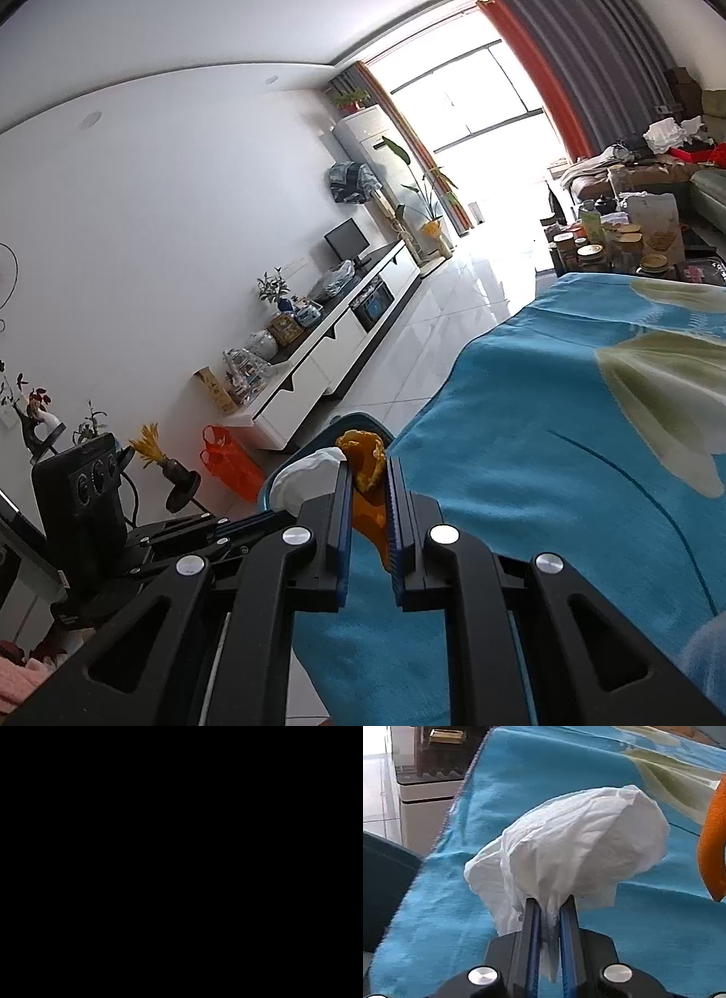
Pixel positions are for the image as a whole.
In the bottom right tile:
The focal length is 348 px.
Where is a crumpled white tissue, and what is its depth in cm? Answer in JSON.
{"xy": [577, 845], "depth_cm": 12.4}
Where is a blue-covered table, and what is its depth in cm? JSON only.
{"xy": [656, 935], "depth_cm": 17.7}
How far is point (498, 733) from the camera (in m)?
0.30
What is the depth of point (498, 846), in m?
0.14
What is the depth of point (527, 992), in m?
0.08
